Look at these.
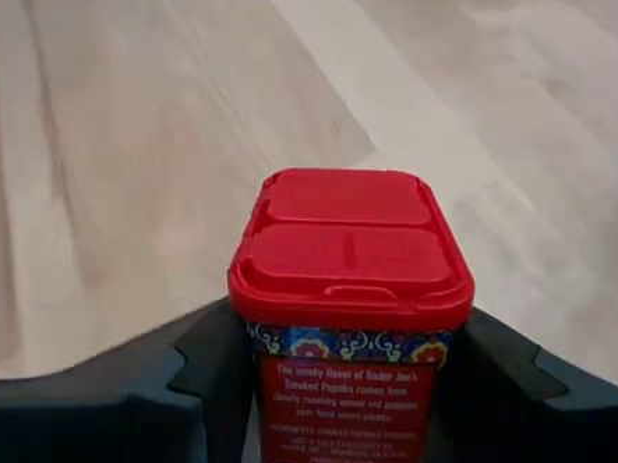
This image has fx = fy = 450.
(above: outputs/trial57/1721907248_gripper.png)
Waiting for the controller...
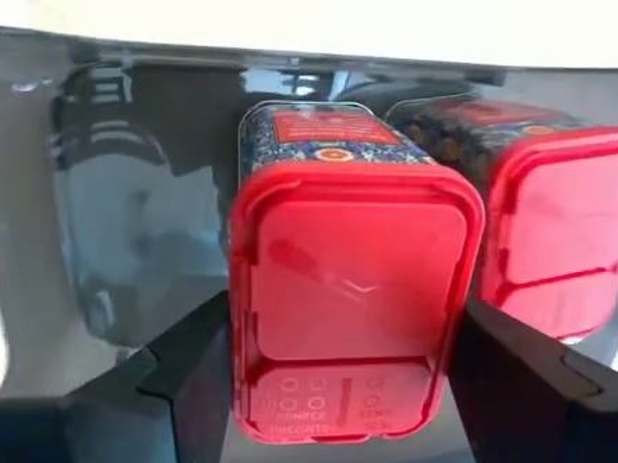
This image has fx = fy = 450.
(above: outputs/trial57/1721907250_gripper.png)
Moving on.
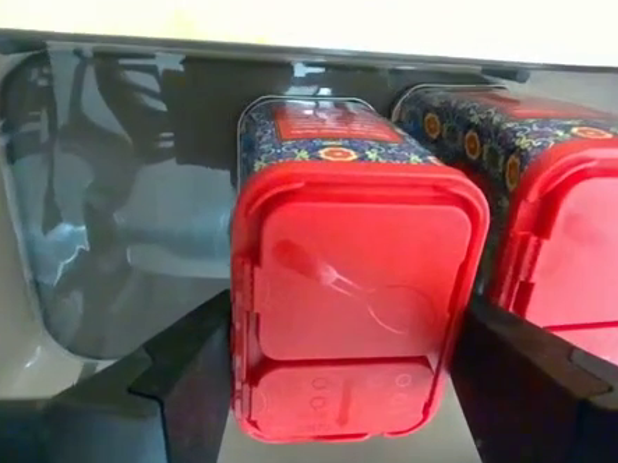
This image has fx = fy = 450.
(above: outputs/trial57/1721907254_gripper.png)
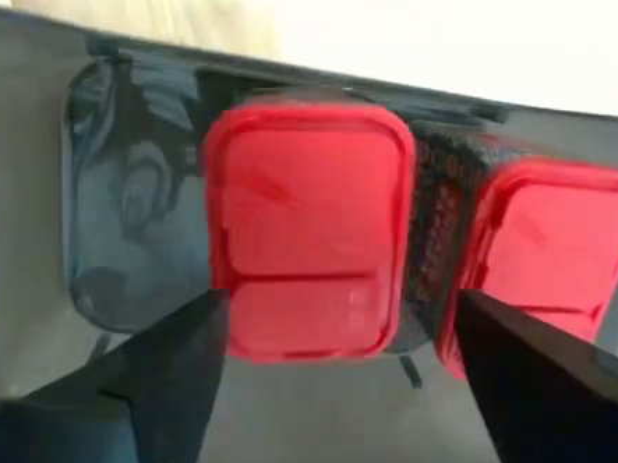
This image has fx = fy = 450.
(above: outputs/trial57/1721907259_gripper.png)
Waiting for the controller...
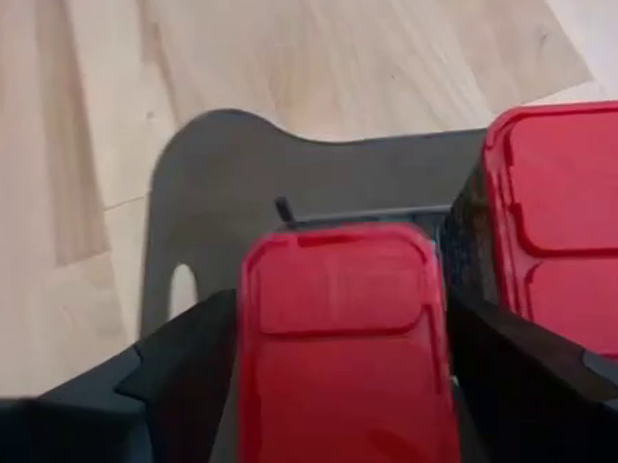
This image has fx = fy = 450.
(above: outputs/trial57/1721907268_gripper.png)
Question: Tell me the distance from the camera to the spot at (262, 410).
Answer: approx. 0.091 m

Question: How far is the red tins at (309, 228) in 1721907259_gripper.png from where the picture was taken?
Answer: approx. 0.107 m

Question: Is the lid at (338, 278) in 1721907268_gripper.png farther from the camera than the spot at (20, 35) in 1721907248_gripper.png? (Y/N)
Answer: N

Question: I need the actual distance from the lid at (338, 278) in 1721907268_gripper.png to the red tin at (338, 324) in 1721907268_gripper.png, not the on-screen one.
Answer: approx. 0.010 m

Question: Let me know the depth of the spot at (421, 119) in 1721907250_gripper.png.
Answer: approx. 0.162 m

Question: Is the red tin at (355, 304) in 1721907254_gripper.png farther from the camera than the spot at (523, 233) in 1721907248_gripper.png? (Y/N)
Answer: N

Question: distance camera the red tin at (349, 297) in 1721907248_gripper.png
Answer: approx. 0.079 m

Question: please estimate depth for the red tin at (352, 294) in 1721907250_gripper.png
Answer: approx. 0.081 m

